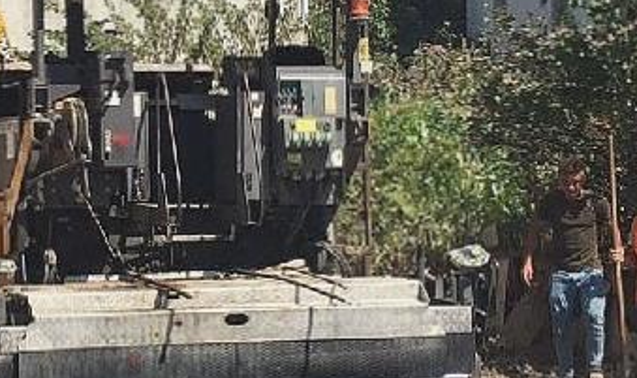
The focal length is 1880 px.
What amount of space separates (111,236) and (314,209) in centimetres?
127

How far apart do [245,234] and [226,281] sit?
2.31ft

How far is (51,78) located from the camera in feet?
37.3

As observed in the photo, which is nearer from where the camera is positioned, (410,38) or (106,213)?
(106,213)

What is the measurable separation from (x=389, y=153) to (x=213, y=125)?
382 cm

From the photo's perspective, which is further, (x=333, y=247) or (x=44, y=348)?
(x=333, y=247)

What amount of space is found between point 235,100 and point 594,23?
2329 millimetres

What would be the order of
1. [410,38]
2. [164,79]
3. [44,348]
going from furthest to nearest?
[410,38] > [164,79] > [44,348]

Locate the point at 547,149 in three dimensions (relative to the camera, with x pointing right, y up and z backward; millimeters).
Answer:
(1560, 269, -12744)

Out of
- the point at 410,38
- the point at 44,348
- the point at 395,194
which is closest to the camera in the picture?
the point at 44,348

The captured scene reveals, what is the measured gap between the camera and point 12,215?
36.3ft

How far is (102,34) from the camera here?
20569mm

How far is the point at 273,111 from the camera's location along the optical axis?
36.7 ft

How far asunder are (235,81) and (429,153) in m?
4.02

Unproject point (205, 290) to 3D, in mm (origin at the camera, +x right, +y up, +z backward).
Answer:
(-637, -574, -10659)

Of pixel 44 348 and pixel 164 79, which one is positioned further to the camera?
pixel 164 79

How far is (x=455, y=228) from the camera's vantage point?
14.3 meters

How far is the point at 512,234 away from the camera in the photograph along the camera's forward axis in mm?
13544

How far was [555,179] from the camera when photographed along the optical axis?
12.9 metres

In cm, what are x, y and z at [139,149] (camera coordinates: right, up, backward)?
(-106, 23, -1124)

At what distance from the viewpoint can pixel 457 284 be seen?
1149cm

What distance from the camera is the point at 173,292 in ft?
34.5

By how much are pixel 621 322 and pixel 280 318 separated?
214cm
